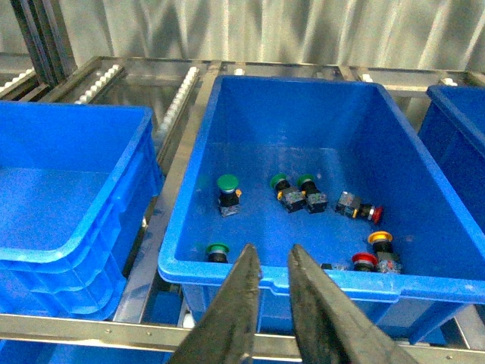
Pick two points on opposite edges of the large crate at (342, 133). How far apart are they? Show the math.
Physical size ≈ 35.3 cm
Opposite edges: (177, 197), (471, 218)
Apparent size = √((471 − 177)² + (218 − 197)²) = 295 px
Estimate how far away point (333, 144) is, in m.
0.738
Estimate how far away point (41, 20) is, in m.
0.890
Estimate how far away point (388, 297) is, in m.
0.286
